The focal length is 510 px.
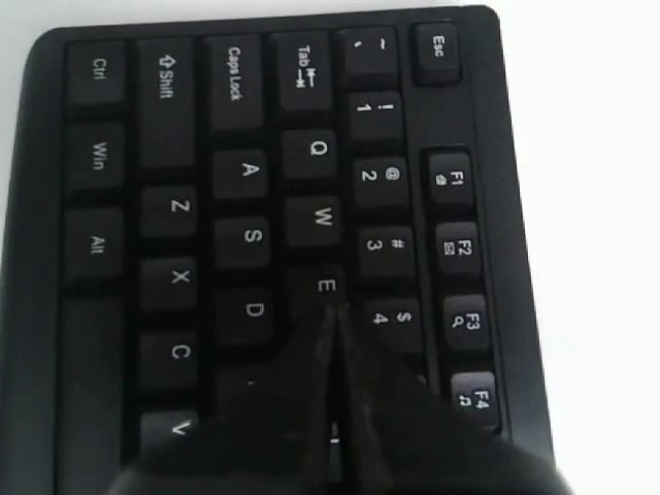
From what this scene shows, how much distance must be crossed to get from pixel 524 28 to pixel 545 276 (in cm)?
7.9

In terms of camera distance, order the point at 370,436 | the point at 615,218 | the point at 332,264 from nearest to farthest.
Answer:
the point at 370,436, the point at 332,264, the point at 615,218

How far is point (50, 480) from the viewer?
0.126 meters

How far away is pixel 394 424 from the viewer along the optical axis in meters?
0.067

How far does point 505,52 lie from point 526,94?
0.60 inches

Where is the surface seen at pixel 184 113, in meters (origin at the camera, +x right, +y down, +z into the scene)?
(-0.040, -0.031, 0.140)

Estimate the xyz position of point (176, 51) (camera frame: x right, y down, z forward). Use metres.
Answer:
(-0.042, -0.049, 0.143)

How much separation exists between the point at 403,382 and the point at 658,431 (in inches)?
4.30

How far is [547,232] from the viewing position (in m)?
0.153

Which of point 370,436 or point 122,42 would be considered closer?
point 370,436

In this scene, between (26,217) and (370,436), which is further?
(26,217)

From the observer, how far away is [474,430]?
66mm

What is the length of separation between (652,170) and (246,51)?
0.127 metres

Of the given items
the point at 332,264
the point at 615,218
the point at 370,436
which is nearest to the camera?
the point at 370,436

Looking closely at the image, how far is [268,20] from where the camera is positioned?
14.9 centimetres

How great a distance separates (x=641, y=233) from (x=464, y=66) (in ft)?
0.242

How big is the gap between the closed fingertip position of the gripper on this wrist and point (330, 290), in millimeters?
21

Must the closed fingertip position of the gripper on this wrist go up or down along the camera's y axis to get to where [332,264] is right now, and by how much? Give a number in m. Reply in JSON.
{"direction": "up", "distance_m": 0.024}

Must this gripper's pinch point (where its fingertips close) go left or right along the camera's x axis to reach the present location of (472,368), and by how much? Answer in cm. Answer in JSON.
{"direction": "right", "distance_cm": 3.5}

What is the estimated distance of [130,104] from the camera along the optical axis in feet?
0.462

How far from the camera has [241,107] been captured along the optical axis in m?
0.140

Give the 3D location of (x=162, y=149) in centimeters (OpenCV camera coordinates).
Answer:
(-4.5, -2.1, 13.8)

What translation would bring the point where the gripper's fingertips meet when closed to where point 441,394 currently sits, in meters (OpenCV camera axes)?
(0.027, 0.009, 0.010)

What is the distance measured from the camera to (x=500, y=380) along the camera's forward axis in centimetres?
13.0

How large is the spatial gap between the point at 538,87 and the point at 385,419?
12.9 centimetres

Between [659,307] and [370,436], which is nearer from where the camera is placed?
[370,436]

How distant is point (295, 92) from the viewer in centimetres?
14.1
